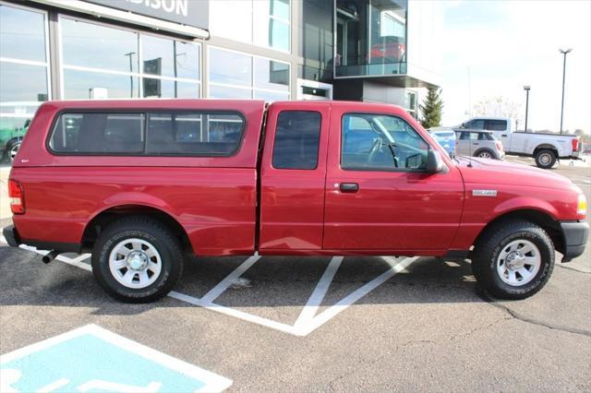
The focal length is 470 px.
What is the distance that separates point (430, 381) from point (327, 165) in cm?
203

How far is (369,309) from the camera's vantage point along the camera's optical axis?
14.2ft

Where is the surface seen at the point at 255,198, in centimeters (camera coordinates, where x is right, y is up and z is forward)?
(-36, -2, 429)

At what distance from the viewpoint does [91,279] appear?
16.6 feet

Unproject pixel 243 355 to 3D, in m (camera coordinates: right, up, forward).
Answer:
(-0.38, -1.16, 3.44)

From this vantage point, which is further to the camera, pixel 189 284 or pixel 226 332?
pixel 189 284

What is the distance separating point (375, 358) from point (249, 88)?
1543 centimetres

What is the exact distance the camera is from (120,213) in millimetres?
4445

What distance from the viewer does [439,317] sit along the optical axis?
13.7ft

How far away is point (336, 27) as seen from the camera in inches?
992

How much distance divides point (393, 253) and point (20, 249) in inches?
185

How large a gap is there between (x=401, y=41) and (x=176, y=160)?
2312cm

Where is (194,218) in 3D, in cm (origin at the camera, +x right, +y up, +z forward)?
(-92, -20, 433)

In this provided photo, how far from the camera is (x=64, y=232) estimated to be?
14.2 ft

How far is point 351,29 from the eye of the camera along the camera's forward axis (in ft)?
85.0

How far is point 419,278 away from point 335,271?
3.06ft

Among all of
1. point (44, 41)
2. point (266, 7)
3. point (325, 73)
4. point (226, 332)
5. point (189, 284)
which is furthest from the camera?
point (325, 73)

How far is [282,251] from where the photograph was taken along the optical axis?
4.50 m

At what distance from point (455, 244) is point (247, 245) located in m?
2.00

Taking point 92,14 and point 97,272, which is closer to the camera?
point 97,272

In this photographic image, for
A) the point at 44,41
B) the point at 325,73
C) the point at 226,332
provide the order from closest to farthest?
1. the point at 226,332
2. the point at 44,41
3. the point at 325,73

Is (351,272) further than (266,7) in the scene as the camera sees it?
No

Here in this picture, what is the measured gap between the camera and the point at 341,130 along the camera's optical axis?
4434 mm
